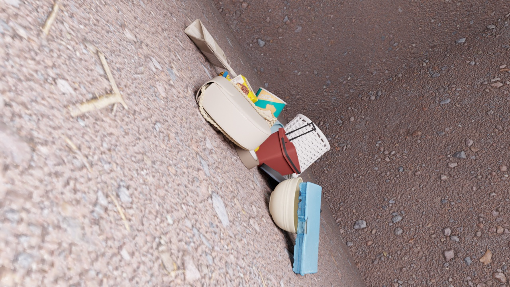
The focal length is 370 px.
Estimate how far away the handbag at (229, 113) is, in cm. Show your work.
Opposite edges: (203, 84), (262, 143)
True size ≈ 21.4 cm
Size in pixels = √((262 - 203)² + (143 - 84)²) = 83 px
Distance from the camera = focal length · true size / size in pixels = 370 · 21.4 / 83 = 95.4 cm
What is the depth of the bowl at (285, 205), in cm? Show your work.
Opposite edges: (291, 178), (285, 231)
True size ≈ 14.3 cm
Size in pixels = √((291 - 285)² + (231 - 178)²) = 53 px
Distance from the camera = focal length · true size / size in pixels = 370 · 14.3 / 53 = 99.8 cm
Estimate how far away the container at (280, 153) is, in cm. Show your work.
Opposite edges: (275, 131), (300, 173)
True size ≈ 15.8 cm
Size in pixels = √((300 - 275)² + (173 - 131)²) = 49 px
Distance from the camera = focal length · true size / size in pixels = 370 · 15.8 / 49 = 119.3 cm
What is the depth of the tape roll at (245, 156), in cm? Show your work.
Opposite edges: (236, 145), (247, 169)
True size ≈ 7.4 cm
Size in pixels = √((247 - 236)² + (169 - 145)²) = 26 px
Distance from the camera = focal length · true size / size in pixels = 370 · 7.4 / 26 = 105.3 cm
